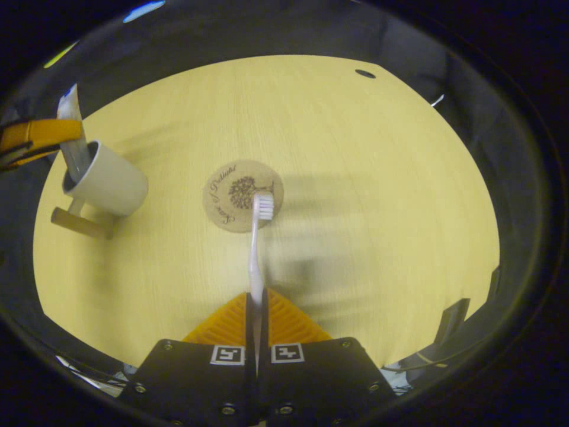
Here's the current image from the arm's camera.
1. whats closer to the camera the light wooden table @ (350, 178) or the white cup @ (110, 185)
The white cup
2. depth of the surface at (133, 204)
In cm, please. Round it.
Around 21 cm
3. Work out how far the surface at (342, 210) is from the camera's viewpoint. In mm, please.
Around 222 mm
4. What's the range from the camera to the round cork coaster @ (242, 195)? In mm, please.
Around 226 mm
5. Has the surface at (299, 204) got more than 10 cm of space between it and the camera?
Yes
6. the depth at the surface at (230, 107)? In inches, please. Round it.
Around 12 in
